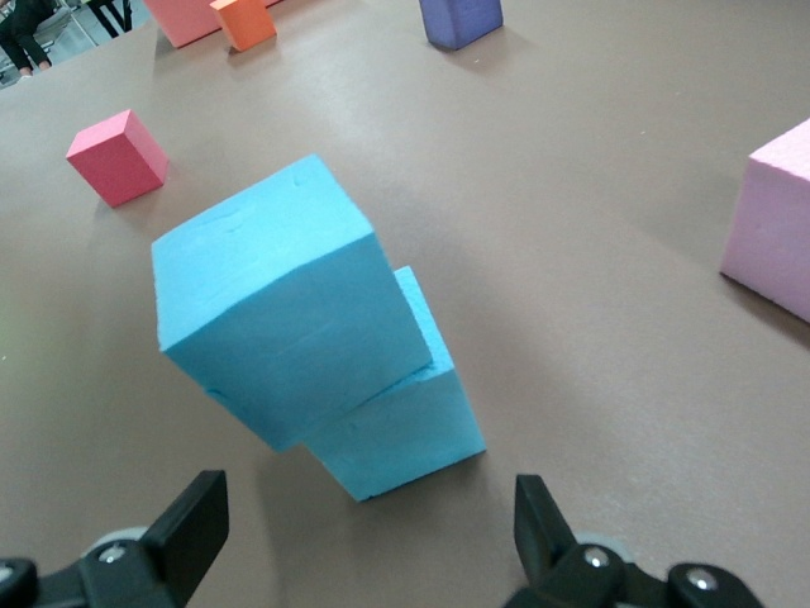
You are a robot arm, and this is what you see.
How far must I translate sideways so my jaws align with the light-blue block at pixel column 285, row 316, in inches? Round it. Don't use digits.
Answer: One inch left
Please report the distance between the lens and the light-blue block at pixel column 285, row 316. (in inches) Round it. Don't use digits.
Answer: Five inches
